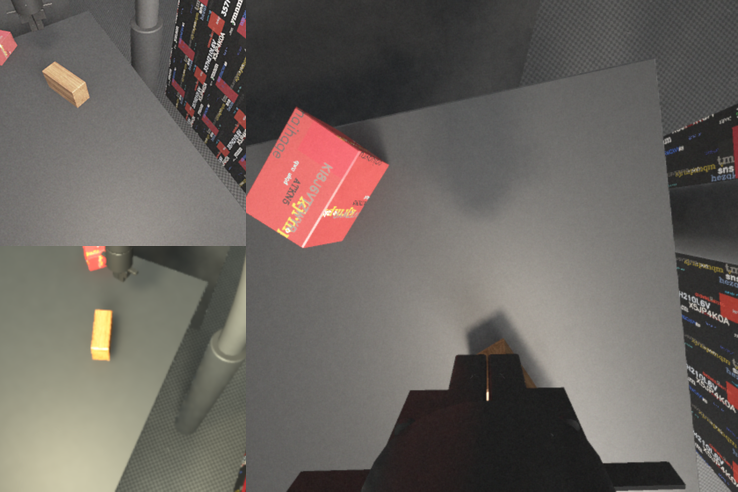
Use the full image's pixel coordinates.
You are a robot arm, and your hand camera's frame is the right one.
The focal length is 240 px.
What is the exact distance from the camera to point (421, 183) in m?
0.199

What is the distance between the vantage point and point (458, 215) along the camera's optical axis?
0.665 feet

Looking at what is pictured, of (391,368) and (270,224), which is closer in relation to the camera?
(270,224)

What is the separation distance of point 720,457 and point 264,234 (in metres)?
1.135

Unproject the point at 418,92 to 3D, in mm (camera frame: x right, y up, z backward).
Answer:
(-191, 401, -616)

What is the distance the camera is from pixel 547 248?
0.208 meters

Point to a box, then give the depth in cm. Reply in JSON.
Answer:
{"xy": [314, 183], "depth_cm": 15.4}

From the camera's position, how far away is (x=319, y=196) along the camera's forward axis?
0.155 metres

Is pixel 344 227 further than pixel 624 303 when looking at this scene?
No

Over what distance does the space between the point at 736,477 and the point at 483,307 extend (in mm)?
953

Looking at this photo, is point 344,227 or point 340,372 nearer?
point 344,227

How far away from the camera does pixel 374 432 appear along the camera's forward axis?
22.9 centimetres

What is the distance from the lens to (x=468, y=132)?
194 mm

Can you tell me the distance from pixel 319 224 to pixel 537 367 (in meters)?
0.215

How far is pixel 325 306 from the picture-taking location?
0.212 meters

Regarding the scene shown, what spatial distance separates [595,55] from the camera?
0.767m

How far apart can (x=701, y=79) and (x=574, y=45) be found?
0.437 meters

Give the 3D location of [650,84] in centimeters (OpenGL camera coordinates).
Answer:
(12.8, 13.1, -19.1)
